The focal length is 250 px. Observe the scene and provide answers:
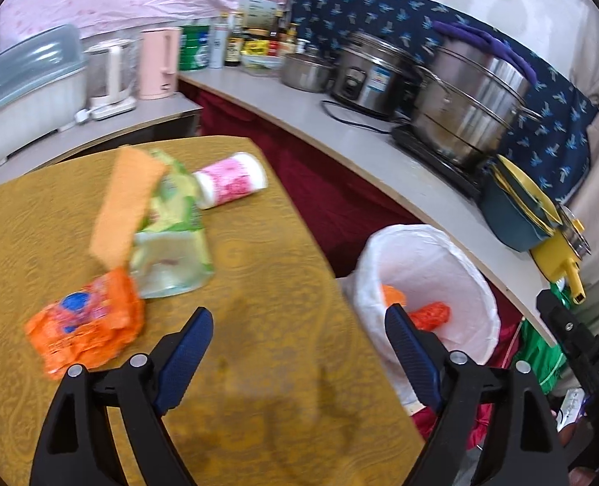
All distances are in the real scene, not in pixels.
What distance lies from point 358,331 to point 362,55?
29.62 inches

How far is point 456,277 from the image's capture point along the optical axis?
1.297 ft

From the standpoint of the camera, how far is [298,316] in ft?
0.856

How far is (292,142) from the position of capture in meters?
0.636

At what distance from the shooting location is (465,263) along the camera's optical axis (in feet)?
1.242

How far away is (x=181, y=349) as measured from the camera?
80 millimetres

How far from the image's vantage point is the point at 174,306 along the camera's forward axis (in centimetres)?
22.9

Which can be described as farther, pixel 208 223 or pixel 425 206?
pixel 425 206

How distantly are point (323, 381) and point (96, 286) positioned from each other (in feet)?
0.808

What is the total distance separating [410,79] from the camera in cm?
63.2

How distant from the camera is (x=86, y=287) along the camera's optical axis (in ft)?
0.613

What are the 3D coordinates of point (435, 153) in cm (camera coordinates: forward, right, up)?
(54.2, 34.3, 22.5)

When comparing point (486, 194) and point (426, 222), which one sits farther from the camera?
point (486, 194)

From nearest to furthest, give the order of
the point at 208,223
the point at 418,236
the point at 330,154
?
the point at 208,223 → the point at 418,236 → the point at 330,154

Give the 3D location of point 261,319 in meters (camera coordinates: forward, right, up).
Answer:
(0.248, -0.039, -0.079)

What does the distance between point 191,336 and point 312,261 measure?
235 mm

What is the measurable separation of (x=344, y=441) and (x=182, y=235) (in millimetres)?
245
